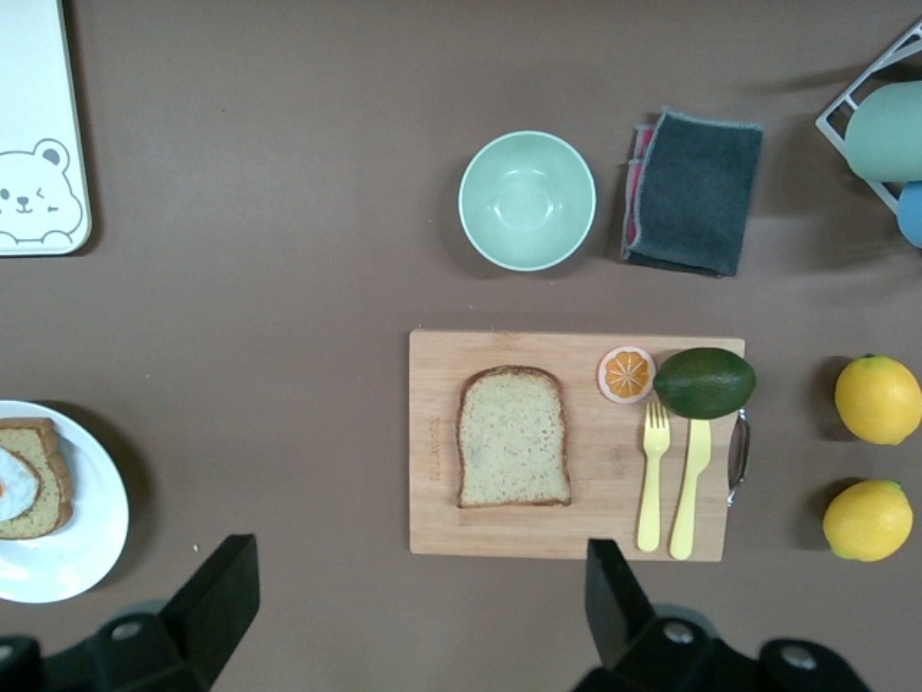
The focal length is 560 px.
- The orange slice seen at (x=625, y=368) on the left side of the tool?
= No.
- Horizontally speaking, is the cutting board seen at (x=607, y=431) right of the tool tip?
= Yes.
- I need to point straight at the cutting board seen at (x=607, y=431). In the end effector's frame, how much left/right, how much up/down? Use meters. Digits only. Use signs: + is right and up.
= 0.158, -0.070
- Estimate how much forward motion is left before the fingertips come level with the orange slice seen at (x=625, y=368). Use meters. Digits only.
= 0.383
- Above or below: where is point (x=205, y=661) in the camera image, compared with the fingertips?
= Below.
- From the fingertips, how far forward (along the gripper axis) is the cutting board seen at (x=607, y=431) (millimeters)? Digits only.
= 391
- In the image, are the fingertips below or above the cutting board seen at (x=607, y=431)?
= Below.
